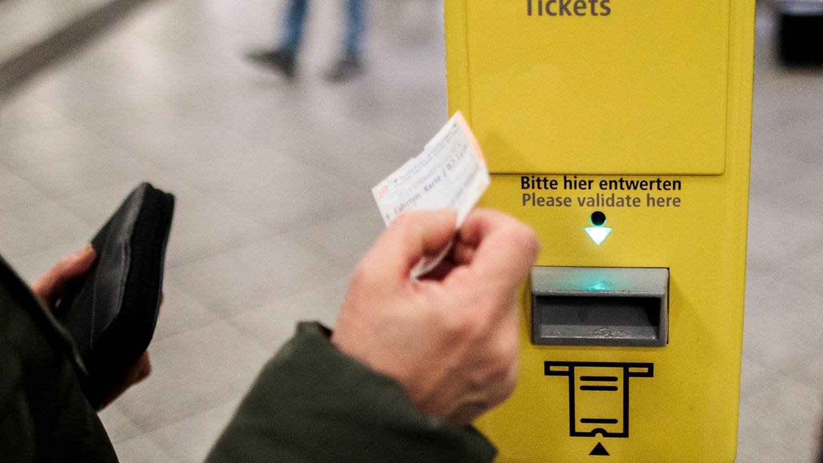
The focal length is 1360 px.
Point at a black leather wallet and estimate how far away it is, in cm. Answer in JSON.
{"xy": [119, 290], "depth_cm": 100.4}
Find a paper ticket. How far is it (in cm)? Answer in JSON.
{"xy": [437, 180], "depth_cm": 88.7}
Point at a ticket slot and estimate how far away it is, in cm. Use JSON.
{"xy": [600, 306], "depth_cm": 114.0}
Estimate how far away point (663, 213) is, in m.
1.086
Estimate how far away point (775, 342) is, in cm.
169.8
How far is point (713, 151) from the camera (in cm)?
105.3
